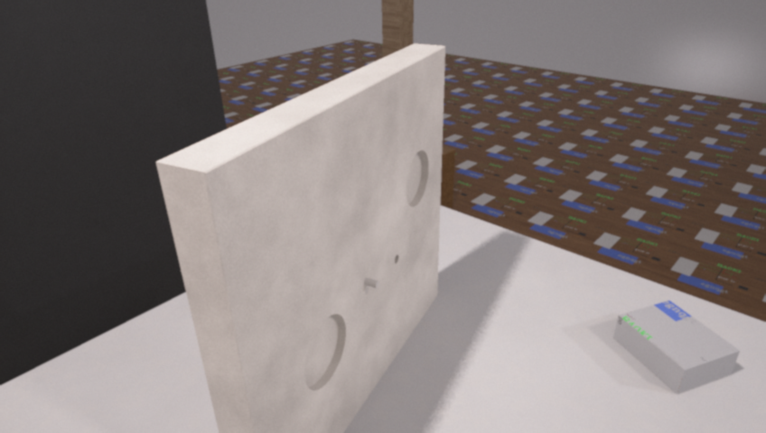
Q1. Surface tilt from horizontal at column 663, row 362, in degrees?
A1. 90

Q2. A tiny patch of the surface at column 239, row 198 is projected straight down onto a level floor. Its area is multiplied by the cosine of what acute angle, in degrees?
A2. 90

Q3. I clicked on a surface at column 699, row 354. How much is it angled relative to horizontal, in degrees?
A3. 0

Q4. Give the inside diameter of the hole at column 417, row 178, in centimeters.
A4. 4

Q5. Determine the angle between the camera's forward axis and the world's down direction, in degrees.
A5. 62

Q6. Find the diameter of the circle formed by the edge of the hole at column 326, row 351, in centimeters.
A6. 4

